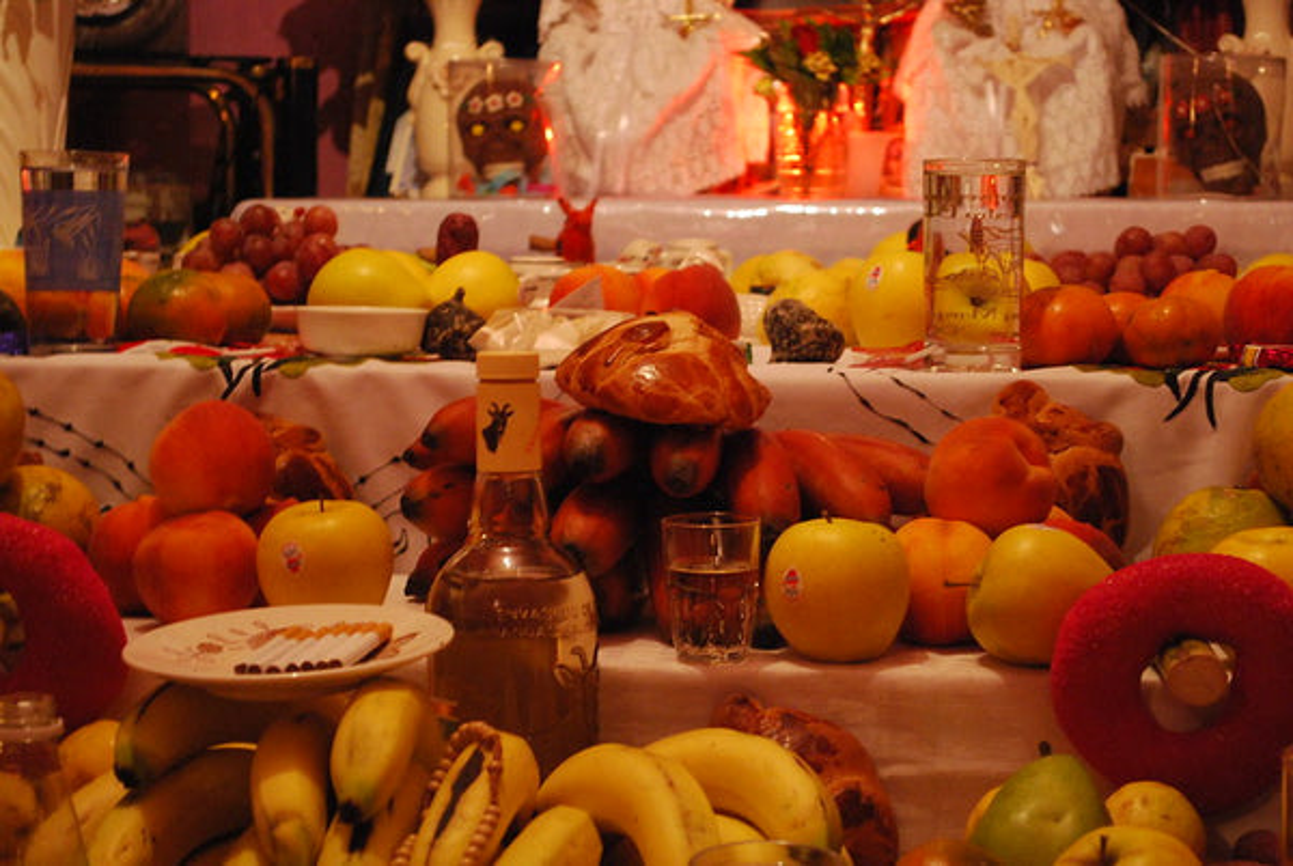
1. Can you tell whether the glass bottle at (x=518, y=584) is broader than 0.1 m?
(1) No
(2) Yes
(1) No
2. Can you tell whether the ripe banana at (x=757, y=783) is broader than 0.05 m?
(1) No
(2) Yes
(1) No
3. Along the viewing direction, how far away is the white ceramic plate?
(1) 0.8 m
(2) 0.3 m
(3) 1.2 m
(4) 0.5 m
(3) 1.2 m
4. If I'm looking through this camera, how far away is the glass bottle at (x=518, y=584)?
(1) 2.2 m
(2) 0.7 m
(3) 0.4 m
(4) 1.3 m
(4) 1.3 m
5. Please report the distance between the lens and the ripe banana at (x=757, y=783).
(1) 0.6 m
(2) 1.2 m
(3) 0.4 m
(4) 2.2 m
(2) 1.2 m
